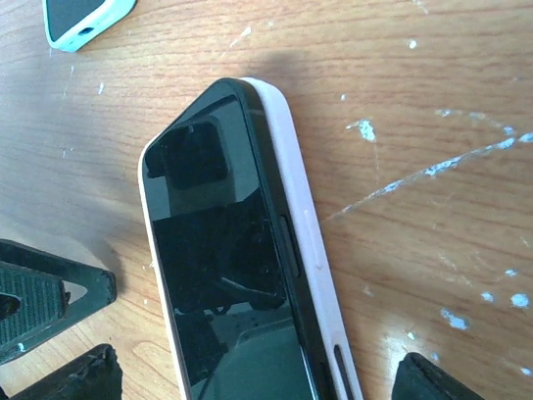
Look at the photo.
To reach the phone located at <268, 382>, how far do I go left or right, up or down, forward or back in centimetres?
=> right: 0.3, down: 1.8, forward: 1.0
